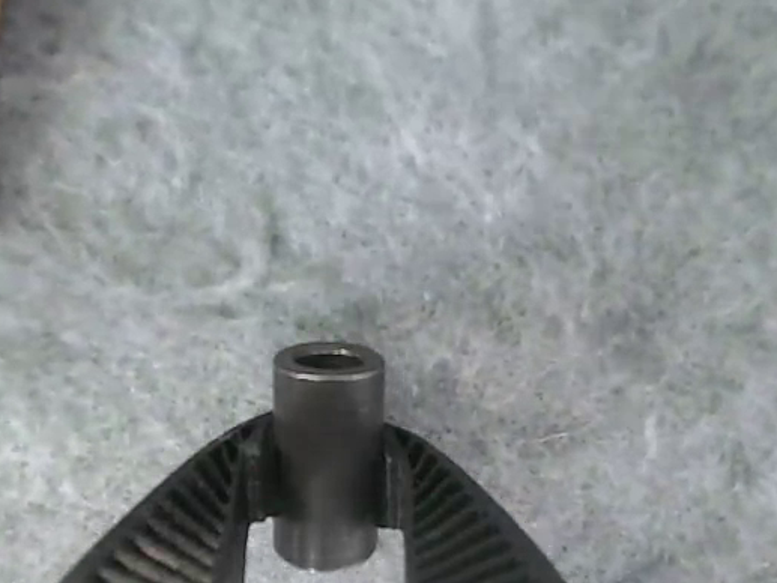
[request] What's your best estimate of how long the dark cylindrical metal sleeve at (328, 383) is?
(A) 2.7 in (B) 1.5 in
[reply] B
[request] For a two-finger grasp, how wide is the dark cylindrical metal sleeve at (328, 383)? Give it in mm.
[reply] 17 mm
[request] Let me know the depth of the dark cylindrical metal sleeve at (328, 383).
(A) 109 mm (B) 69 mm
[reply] A
